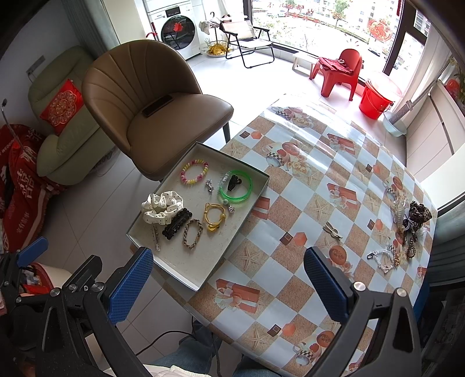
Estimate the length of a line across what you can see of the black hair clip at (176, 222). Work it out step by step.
Physical span: about 8.0 cm
Edges: (164, 236), (188, 210)
Span in pixels = sqrt((188 - 164)^2 + (236 - 210)^2) = 35 px
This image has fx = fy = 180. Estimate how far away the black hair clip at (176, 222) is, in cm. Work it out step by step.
Distance from the camera = focal length * physical span / span in pixels = 180 * 8.0 / 35 = 41.1 cm
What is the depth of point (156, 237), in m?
0.38
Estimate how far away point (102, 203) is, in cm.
108.0
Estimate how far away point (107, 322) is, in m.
0.05
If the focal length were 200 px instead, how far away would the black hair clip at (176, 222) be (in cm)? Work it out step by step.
Distance from the camera = focal length * physical span / span in pixels = 200 * 8.0 / 35 = 45.7 cm
